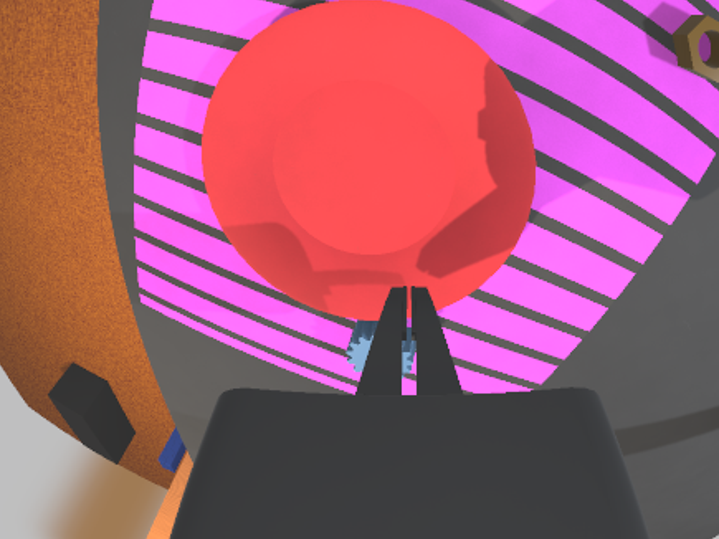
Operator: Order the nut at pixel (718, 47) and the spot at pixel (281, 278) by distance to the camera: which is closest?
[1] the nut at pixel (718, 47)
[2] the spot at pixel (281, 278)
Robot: [1] the nut at pixel (718, 47)
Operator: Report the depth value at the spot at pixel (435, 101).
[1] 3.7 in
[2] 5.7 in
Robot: [2] 5.7 in
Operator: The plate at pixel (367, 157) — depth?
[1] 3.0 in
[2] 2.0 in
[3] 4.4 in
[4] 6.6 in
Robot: [4] 6.6 in
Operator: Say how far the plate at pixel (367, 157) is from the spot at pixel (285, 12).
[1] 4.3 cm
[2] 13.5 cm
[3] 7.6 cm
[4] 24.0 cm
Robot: [3] 7.6 cm
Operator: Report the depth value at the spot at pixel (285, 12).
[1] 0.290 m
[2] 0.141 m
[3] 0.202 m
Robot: [2] 0.141 m
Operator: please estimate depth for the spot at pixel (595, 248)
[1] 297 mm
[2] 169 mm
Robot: [2] 169 mm
